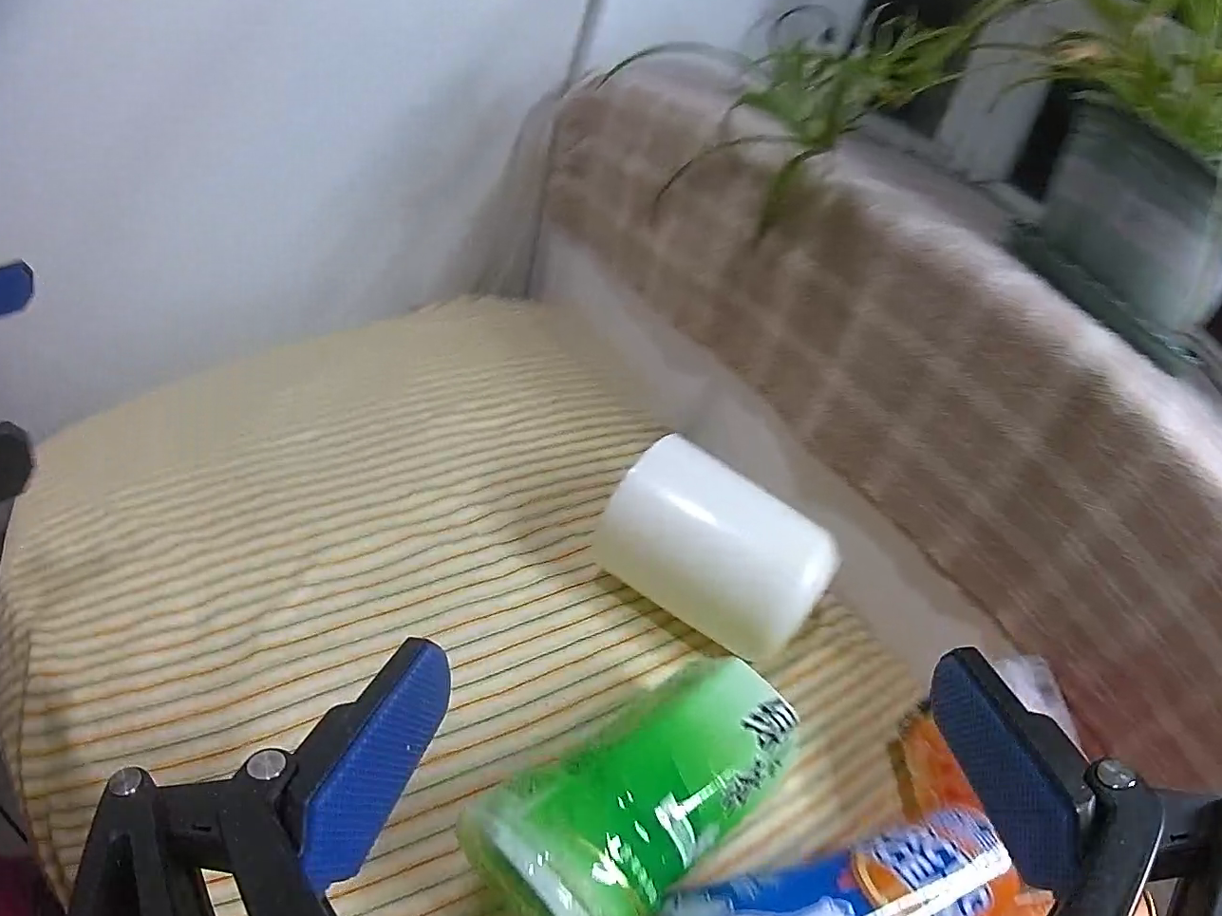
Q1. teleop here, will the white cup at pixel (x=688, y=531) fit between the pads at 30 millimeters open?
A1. no

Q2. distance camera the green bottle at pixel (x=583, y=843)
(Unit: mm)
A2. 132 millimeters

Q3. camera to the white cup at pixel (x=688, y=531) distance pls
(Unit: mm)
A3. 240 millimeters

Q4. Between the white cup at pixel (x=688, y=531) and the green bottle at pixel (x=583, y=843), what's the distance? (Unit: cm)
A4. 13.4 centimeters

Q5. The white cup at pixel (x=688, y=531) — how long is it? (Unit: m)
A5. 0.096 meters

